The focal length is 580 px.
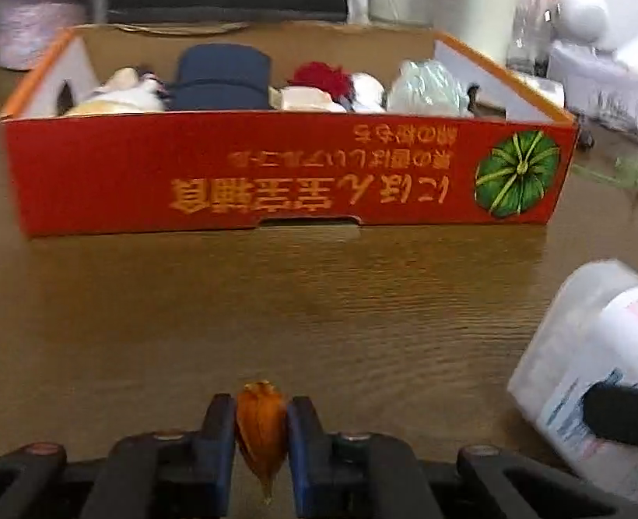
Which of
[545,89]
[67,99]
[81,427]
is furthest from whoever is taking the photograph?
[545,89]

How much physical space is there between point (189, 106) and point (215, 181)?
9.8 centimetres

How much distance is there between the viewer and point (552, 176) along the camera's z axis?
13.18 inches

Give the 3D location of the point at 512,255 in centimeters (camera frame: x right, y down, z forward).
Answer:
(11.1, -0.3, 32.2)

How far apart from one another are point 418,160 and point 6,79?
18.18 inches

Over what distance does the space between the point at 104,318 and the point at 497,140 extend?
22.6cm

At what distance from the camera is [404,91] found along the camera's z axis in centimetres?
43.9

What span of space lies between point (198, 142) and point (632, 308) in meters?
0.21

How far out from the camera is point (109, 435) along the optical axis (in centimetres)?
19.5

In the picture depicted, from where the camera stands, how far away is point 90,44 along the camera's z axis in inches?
17.22

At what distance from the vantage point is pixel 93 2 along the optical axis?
0.58 m

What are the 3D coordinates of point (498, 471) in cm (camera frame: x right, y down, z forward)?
(3.0, 3.4, 8.7)

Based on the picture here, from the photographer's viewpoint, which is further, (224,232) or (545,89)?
(545,89)

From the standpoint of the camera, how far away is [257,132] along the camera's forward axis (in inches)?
10.97

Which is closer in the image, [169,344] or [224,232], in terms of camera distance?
[169,344]

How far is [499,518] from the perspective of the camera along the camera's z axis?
7.5 centimetres

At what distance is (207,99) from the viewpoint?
14.42 inches

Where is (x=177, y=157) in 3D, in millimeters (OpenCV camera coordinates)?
(-69, -51, 278)

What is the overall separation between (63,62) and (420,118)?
10.20 inches

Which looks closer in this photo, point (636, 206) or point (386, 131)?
point (386, 131)

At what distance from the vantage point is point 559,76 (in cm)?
57.1

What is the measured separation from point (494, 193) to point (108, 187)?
0.22 m

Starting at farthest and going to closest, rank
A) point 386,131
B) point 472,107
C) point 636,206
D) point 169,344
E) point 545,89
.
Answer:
point 545,89
point 472,107
point 636,206
point 386,131
point 169,344
